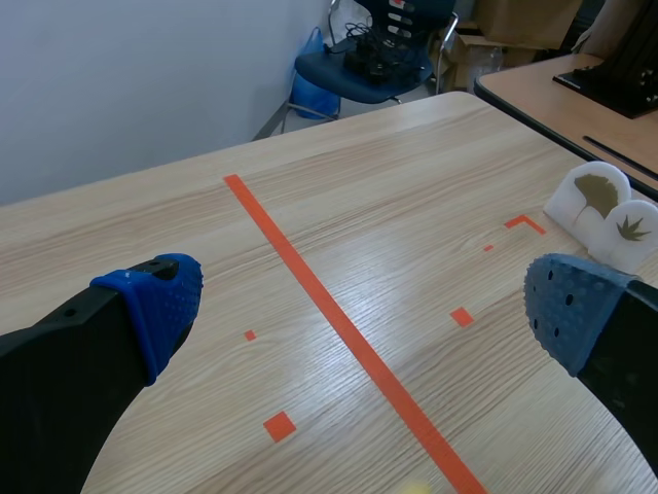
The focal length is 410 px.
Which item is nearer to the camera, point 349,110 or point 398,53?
point 398,53

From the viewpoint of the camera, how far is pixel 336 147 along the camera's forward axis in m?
0.621

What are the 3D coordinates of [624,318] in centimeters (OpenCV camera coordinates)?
(5.8, 1.3, 8.0)

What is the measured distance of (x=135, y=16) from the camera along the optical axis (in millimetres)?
933

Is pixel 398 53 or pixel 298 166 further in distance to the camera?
pixel 398 53

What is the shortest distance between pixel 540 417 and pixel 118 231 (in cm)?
47.3

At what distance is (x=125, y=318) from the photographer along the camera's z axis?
8.6cm

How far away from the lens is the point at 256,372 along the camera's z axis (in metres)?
0.362

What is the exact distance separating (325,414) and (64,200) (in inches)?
15.82

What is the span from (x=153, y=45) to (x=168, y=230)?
0.792 meters

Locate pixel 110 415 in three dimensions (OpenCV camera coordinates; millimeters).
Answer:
(-46, 33, 82)

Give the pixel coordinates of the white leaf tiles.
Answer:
(591, 197)

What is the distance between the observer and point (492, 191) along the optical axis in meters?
0.585

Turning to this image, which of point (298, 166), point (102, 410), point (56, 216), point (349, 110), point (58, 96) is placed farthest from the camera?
point (349, 110)

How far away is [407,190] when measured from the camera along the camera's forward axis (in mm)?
565

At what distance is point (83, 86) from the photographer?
0.870 meters

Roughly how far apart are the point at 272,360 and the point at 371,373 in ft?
0.299

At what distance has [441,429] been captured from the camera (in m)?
0.343
